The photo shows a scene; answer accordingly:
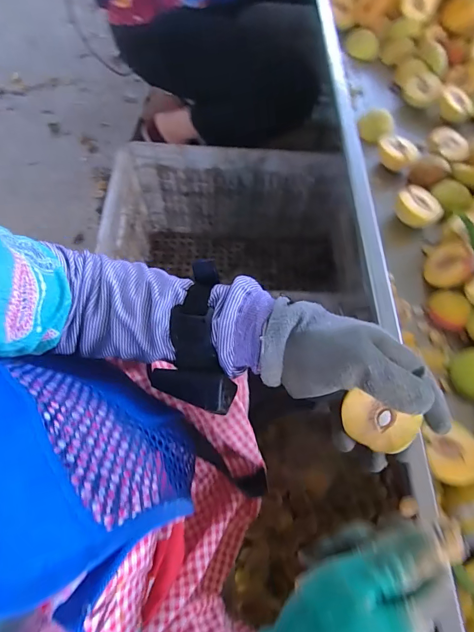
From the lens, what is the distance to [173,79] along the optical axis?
0.912 metres

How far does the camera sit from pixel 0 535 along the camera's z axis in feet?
0.450

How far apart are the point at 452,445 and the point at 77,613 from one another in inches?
14.39

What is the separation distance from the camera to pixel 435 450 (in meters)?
0.372

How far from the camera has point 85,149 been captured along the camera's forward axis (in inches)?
46.05

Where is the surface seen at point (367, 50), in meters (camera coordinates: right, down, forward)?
(0.258, -0.523, 0.735)

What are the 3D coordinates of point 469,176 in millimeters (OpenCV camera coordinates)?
(353, -212, 561)

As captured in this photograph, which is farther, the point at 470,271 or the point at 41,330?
the point at 470,271

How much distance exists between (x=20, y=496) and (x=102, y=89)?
1.506 m

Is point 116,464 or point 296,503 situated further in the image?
point 296,503

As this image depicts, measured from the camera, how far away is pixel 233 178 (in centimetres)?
83.9

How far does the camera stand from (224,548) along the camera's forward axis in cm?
41.7

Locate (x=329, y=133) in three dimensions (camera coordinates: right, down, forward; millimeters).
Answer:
(254, -499, 1021)

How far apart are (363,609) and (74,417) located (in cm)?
19.7

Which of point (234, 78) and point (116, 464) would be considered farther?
point (234, 78)

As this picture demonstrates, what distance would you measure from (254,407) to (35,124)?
114.1 cm

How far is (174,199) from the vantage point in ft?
2.986

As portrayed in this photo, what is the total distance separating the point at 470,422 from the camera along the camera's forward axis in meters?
0.435

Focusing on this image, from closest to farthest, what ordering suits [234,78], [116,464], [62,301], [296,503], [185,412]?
[116,464] → [62,301] → [185,412] → [296,503] → [234,78]

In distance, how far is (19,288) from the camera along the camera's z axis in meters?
0.231

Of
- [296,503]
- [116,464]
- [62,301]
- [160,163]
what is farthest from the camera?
[160,163]

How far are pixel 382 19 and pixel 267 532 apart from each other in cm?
96.7

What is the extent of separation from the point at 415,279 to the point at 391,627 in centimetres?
43.0
